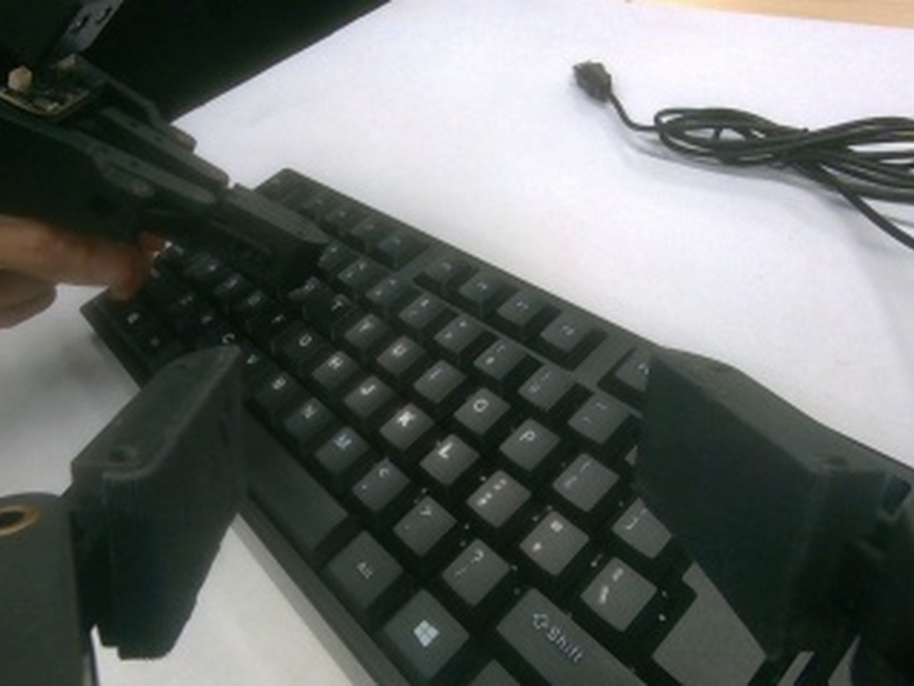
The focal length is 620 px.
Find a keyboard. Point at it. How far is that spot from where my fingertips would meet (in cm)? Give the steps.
Where the fingertips would meet: at (433, 379), depth ≈ 11.2 cm
Keyboard: at (447, 513), depth ≈ 17.1 cm
Forward = object depth - fingertip depth = 17.1 - 11.2 = 5.9 cm
Right of the fingertips ≈ 0.8 cm
Down from the fingertips ≈ 4.0 cm
Distance = √(forward² + right² + down²) = √(5.9² + 0.8² + 4.0²) = 7.2 cm
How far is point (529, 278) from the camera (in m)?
0.258
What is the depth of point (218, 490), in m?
0.085
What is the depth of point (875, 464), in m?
0.066
